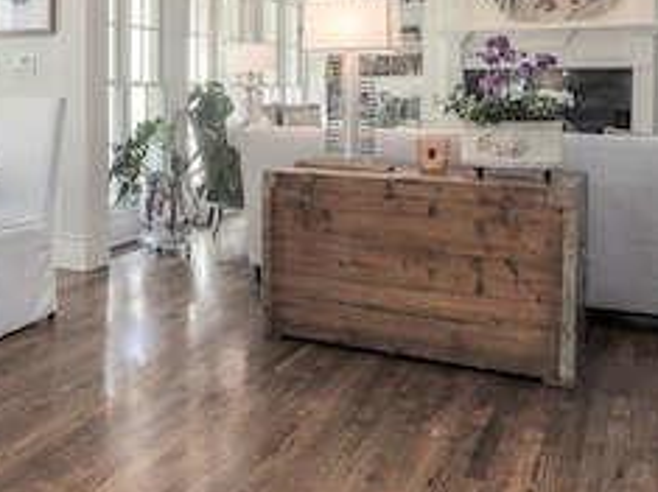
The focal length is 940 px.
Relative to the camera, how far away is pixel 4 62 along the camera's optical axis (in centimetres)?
516

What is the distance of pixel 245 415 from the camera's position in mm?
3011

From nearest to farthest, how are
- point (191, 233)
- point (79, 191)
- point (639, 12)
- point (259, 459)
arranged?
point (259, 459)
point (79, 191)
point (191, 233)
point (639, 12)

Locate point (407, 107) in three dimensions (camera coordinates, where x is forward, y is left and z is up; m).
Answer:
(9.27, -0.70, 1.33)

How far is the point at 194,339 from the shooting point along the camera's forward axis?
3.88 metres

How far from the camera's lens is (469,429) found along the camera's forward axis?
10.0ft

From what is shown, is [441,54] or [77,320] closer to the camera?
[77,320]

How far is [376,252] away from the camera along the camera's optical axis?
3709 millimetres

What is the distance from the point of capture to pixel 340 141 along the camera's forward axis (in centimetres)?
427

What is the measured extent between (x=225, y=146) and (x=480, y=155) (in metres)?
3.39

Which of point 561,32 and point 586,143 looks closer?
point 586,143

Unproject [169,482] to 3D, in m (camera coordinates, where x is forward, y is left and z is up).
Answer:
(2.46, 0.42, -0.62)

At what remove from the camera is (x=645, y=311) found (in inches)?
171

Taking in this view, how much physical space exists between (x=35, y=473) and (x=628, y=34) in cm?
698

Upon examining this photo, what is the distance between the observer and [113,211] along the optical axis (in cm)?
623

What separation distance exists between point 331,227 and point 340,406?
0.85m

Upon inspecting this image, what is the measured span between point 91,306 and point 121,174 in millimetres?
2006

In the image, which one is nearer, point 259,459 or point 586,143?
point 259,459

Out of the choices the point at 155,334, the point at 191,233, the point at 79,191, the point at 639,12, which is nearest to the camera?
the point at 155,334

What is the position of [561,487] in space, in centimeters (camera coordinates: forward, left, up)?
(265, -56, -61)

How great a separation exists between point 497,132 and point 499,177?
0.56 feet

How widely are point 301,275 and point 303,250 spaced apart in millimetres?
103

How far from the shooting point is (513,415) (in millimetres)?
3214
